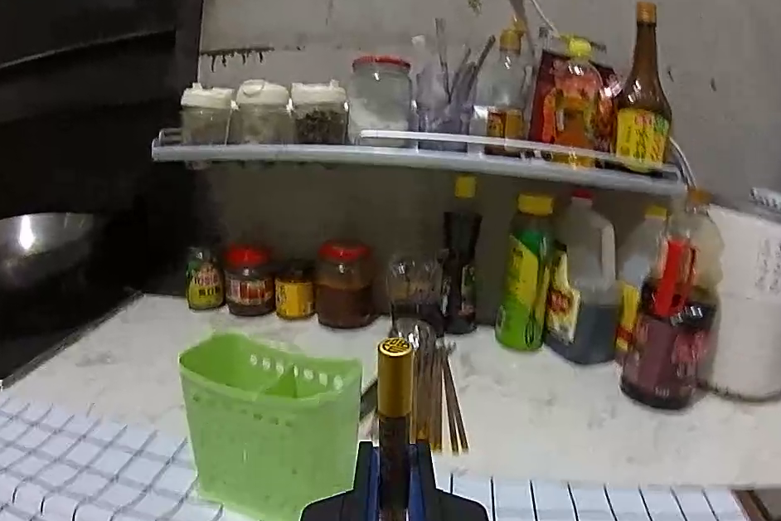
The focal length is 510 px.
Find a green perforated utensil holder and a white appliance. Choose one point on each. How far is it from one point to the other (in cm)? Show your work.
Green perforated utensil holder: at (271, 419), depth ≈ 35.9 cm
White appliance: at (764, 329), depth ≈ 58.7 cm
Difference in the image plane ≈ 62.3 cm
Depth difference = 58.7 − 35.9 = 22.8 cm
Straight-line distance = √(difference in the image plane² + depth difference²) = √(62.3² + 22.8²) = 66.3 cm
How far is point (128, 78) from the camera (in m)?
0.73
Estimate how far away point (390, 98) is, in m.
0.67
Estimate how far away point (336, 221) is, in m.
0.83
